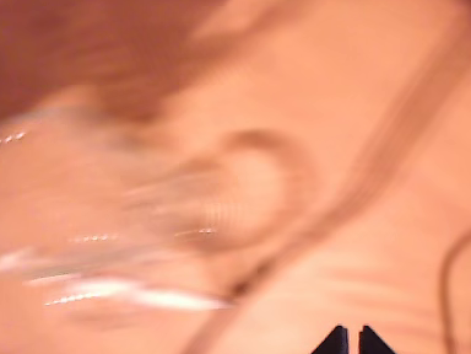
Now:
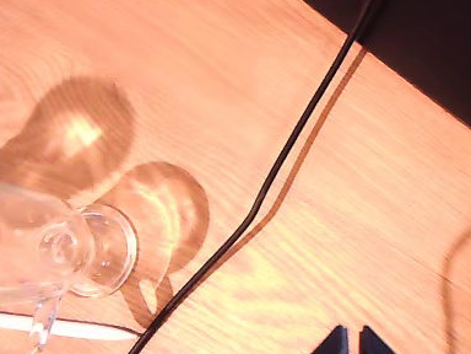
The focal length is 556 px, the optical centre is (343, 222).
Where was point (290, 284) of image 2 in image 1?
[372, 265]
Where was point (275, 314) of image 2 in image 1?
[355, 294]
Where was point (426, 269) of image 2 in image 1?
out of view
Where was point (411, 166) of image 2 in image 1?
out of view
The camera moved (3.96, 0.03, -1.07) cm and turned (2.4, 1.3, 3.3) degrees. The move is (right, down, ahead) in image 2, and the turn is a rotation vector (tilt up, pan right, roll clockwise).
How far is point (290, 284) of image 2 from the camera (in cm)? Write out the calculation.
In image 1: (372, 265)
Lens distortion: small
Without the rotation = (372, 265) rotated by (-2.4, -1.3, -3.3) degrees = (363, 287)
Parallax in x = 363 - 290 = 73 px
Pixels from centre = 363 - 343 = 20 px
Depth = (focal length * move right - pixels from centre * move ahead) / parallax = (556 * 3.96 - 20 * (-1.07)) / 73 = (2201.76 - (-21.4)) / 73 = 2223.16 / 73 = 30.5 cm
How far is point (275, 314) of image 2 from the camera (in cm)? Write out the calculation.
In image 1: (355, 294)
Lens distortion: small
Without the rotation = (355, 294) rotated by (-2.4, -1.3, -3.3) degrees = (347, 317)
Parallax in x = 347 - 275 = 72 px
Pixels from centre = 347 - 343 = 4 px
Depth = (focal length * move right - pixels from centre * move ahead) / parallax = (556 * 3.96 - 4 * (-1.07)) / 72 = (2201.76 - (-4.28)) / 72 = 2206.04 / 72 = 30.6 cm
